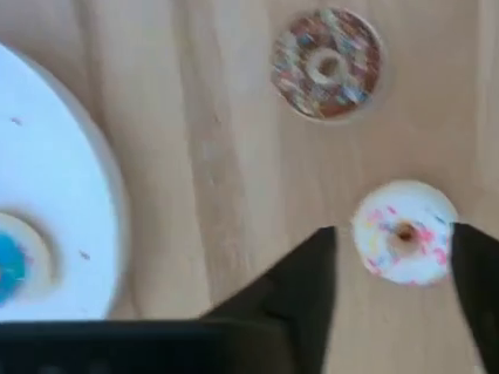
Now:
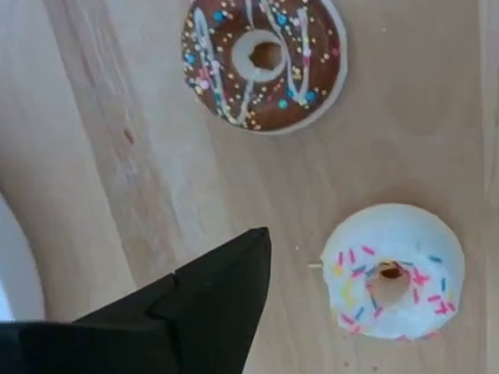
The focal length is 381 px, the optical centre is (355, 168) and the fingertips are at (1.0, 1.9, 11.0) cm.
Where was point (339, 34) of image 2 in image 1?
[382, 56]
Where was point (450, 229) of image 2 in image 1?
[450, 201]
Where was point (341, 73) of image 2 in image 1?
[381, 83]
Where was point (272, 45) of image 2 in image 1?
[334, 61]
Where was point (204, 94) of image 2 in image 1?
[286, 90]
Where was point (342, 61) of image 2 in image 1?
[383, 75]
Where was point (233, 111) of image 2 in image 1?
[306, 103]
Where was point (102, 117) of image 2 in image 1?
[200, 105]
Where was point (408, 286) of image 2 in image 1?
[418, 243]
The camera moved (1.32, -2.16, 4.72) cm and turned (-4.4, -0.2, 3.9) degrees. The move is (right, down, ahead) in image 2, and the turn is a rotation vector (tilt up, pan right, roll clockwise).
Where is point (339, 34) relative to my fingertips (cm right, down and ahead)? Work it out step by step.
Same point in image 1: (382, 56)
Lens distortion: small
With the camera's turn undone = (382, 56) rotated by (4.4, 0.2, -3.9) degrees = (375, 22)
Disparity in x = 375 - 339 = 36 px
Pixels from centre = 375 - 355 = 20 px
Depth = (focal length · move right - pixels from centre · move ahead) / disparity = (381 · 1.32 - 20 · 4.72) / 36 = (502.92 - 94.4) / 36 = 408.52 / 36 = 11.3 cm
Right of the camera = (x - centre x) · depth / focal length = (339 - 355) · 11.3 / 381 = -0.5 cm
Down from the camera = (y - centre y) · depth / focal length = (34 - 168) · 11.3 / 381 = -4.0 cm
Offset = (right, down, depth) - fingertips = (-0.5, -4.0, 11.3) - (1.0, 1.9, 11.0) = (-1.5, -5.9, 0.3) cm
Between the fingers? no
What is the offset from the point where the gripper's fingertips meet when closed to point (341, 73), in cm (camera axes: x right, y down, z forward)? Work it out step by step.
Same point in image 1: (381, 83)
Lens distortion: small
With the camera's turn undone = (381, 83) rotated by (4.4, 0.2, -3.9) degrees = (376, 50)
Disparity in x = 376 - 341 = 35 px
Pixels from centre = 376 - 355 = 21 px
Depth = (focal length · move right - pixels from centre · move ahead) / disparity = (381 · 1.32 - 21 · 4.72) / 35 = (502.92 - 99.12) / 35 = 403.8 / 35 = 11.5 cm
Right of the camera = (x - centre x) · depth / focal length = (341 - 355) · 11.5 / 381 = -0.4 cm
Down from the camera = (y - centre y) · depth / focal length = (73 - 168) · 11.5 / 381 = -2.9 cm
Offset = (right, down, depth) - fingertips = (-0.4, -2.9, 11.5) - (1.0, 1.9, 11.0) = (-1.4, -4.8, 0.5) cm
Between the fingers? no
